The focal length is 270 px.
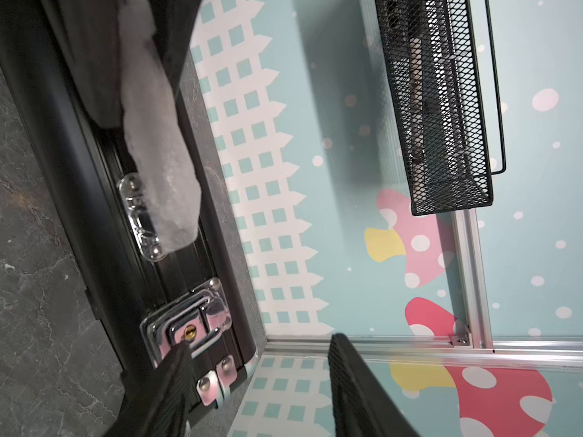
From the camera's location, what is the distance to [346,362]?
0.285ft

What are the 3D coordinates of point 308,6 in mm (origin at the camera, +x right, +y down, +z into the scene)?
(28, -363, 490)

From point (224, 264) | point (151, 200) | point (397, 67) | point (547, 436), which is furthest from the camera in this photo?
point (547, 436)

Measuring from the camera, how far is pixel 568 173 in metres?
0.481

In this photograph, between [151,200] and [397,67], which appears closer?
[151,200]

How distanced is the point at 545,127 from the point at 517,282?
0.245 metres

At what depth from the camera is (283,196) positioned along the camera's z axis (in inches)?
23.28

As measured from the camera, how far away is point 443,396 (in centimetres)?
50.9

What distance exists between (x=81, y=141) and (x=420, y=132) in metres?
0.369

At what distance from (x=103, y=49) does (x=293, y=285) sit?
0.616m

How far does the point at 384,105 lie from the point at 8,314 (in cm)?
57.7

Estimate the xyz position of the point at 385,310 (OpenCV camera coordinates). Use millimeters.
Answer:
(194, 182, 610)

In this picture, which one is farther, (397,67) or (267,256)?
(267,256)

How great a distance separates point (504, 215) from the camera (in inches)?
20.17

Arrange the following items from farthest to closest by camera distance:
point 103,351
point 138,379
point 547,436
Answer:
1. point 547,436
2. point 103,351
3. point 138,379

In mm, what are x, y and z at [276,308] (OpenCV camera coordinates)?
(-42, 208, 668)

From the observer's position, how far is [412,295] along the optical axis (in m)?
0.589

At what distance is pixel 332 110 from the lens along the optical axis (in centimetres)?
52.8

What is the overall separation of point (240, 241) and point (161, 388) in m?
0.530

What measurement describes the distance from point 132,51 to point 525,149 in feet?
1.945

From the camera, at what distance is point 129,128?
69 millimetres

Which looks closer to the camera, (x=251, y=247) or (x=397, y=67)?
(x=397, y=67)

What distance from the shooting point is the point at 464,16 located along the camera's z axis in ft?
0.997
